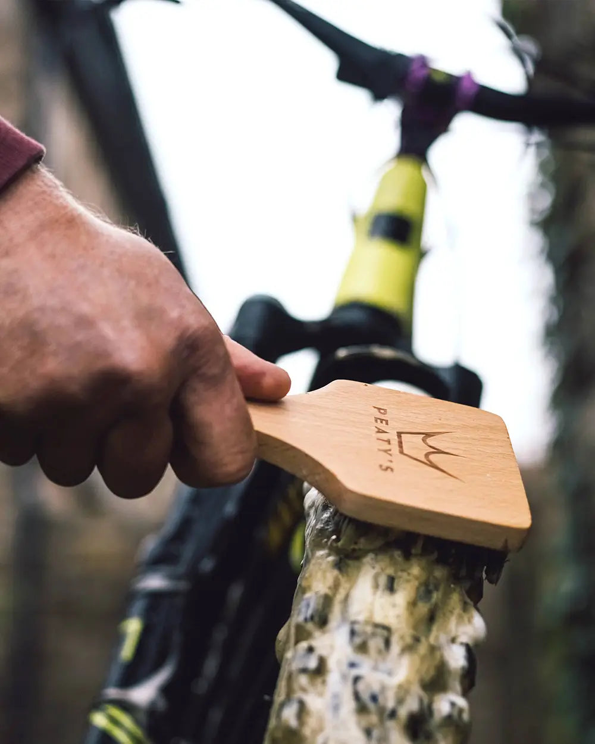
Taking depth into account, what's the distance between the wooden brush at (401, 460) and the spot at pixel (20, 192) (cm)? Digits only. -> 21.3
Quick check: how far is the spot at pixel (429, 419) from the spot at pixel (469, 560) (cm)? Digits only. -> 7.2
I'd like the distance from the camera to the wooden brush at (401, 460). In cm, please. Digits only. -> 58.8
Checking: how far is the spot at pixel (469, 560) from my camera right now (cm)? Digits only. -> 59.9
